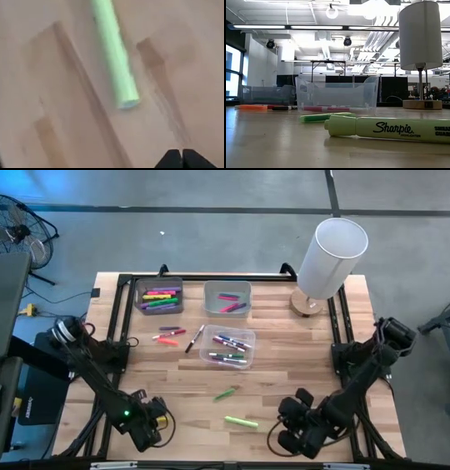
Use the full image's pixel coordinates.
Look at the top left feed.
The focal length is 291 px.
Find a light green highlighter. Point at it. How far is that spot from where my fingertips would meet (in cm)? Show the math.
Where the fingertips would meet: at (184, 159), depth ~ 10.9 cm
Light green highlighter: at (110, 35), depth ~ 21.5 cm
Ahead = object depth - fingertip depth = 21.5 - 10.9 = 10.6 cm
Right of the fingertips ~ -4.4 cm
Down from the fingertips ~ -7.4 cm
Straight-line distance = sqrt(ahead**2 + right**2 + down**2) = sqrt(10.6**2 + (-4.4)**2 + (-7.4)**2) = 13.7 cm
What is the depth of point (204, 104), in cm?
20.8
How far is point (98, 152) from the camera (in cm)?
21.6
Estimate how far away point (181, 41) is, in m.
0.220
